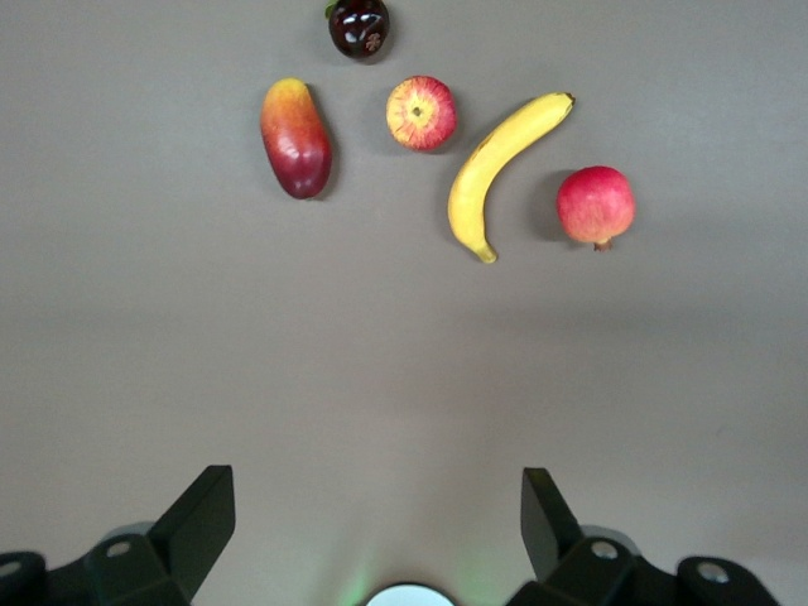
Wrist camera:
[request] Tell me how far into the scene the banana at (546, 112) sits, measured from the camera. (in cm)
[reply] approx. 49.2 cm
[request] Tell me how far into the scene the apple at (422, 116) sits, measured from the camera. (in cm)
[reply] approx. 47.5 cm
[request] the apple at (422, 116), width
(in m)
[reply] approx. 0.067 m
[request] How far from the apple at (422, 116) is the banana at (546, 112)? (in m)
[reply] approx. 0.127 m
